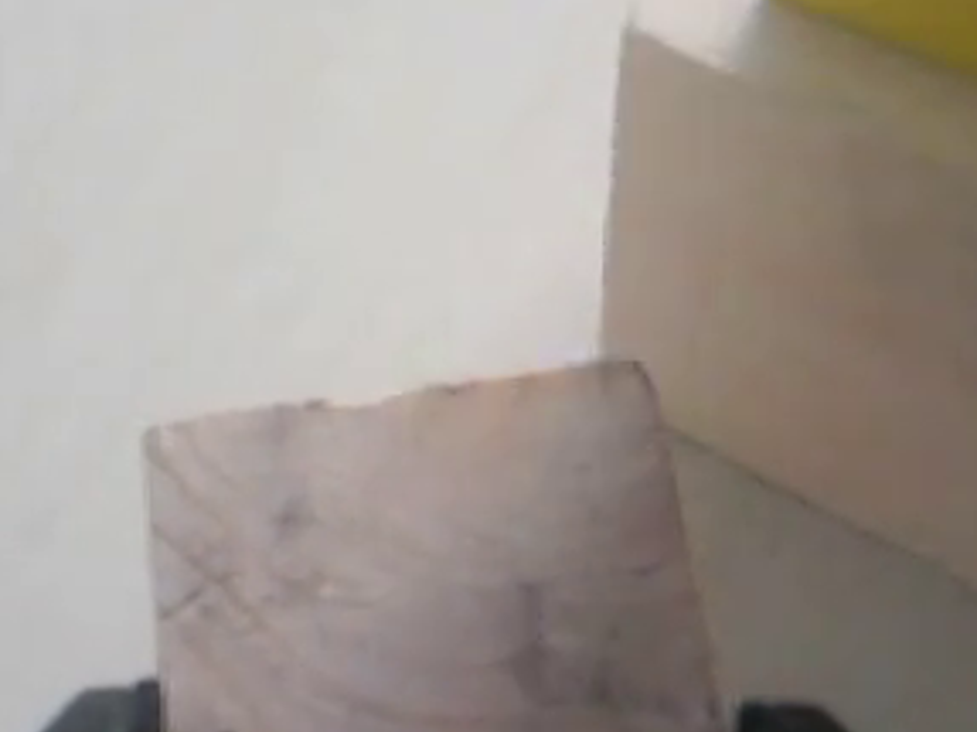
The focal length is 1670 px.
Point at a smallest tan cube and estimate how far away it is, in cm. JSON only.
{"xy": [444, 723], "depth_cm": 11.0}
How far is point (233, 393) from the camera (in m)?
0.215
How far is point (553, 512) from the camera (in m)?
0.117
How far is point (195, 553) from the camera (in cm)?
11.7
